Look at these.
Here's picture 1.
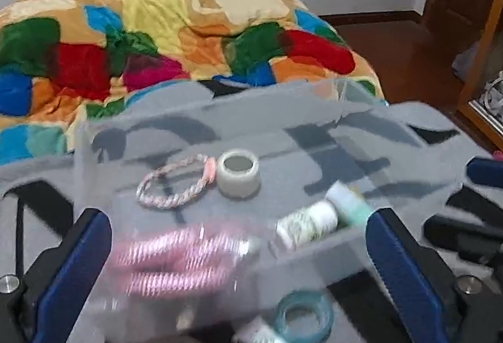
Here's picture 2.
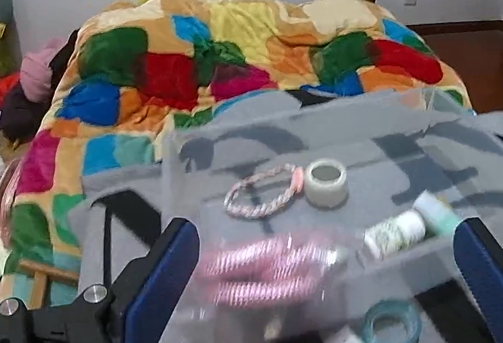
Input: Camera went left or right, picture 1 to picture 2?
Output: left
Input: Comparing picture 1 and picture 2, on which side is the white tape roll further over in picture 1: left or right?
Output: left
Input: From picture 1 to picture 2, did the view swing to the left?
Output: yes
